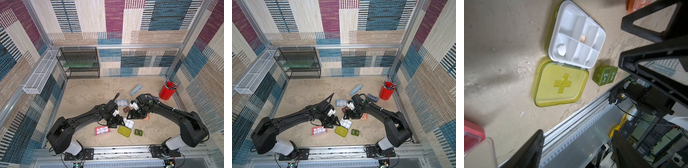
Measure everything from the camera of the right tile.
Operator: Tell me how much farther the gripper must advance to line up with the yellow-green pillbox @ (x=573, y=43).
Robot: Roughly 7.7 centimeters ahead of the tips.
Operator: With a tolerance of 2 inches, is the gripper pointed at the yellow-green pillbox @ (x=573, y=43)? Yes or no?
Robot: no
